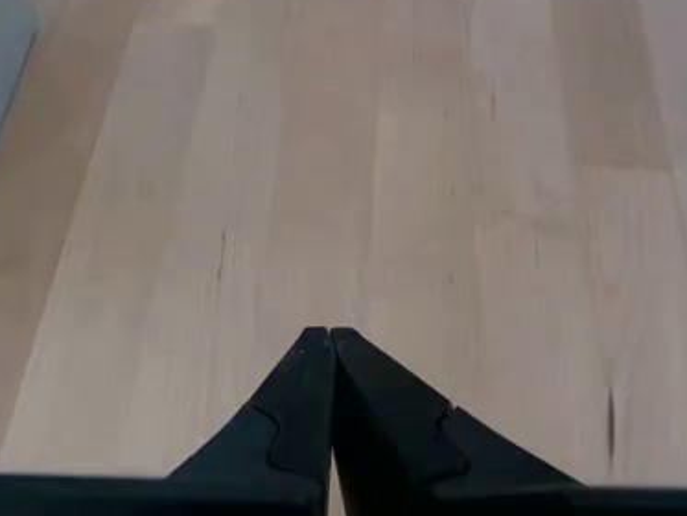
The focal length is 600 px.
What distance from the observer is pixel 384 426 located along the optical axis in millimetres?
72

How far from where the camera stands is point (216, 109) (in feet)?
0.990

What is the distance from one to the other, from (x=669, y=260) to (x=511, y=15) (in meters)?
0.158

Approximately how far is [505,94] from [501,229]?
3.16 inches

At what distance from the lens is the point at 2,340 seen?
23.8 cm

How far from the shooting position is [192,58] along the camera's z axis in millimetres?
316

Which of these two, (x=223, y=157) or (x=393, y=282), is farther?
(x=223, y=157)

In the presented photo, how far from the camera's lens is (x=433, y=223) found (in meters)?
0.282

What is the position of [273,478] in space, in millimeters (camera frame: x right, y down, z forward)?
(-7, 21, 57)

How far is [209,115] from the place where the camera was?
0.300 m

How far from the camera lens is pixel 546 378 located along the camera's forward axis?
0.255m

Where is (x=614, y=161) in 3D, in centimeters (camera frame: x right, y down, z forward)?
(12.8, -4.6, 30.7)

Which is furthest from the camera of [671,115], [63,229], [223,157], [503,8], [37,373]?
[503,8]

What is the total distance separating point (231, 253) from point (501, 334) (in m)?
0.121

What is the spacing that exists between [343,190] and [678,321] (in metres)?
0.152

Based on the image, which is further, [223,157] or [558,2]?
[558,2]

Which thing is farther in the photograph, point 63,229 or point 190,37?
point 190,37

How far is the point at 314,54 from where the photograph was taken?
324mm

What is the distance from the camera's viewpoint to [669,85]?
1.087 ft

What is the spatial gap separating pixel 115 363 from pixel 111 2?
218 mm

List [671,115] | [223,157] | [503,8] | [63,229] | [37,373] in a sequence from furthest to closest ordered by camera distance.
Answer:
[503,8]
[671,115]
[223,157]
[63,229]
[37,373]

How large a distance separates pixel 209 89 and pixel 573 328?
0.683 feet

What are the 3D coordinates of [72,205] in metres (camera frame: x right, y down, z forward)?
(-0.130, -0.025, 0.270)
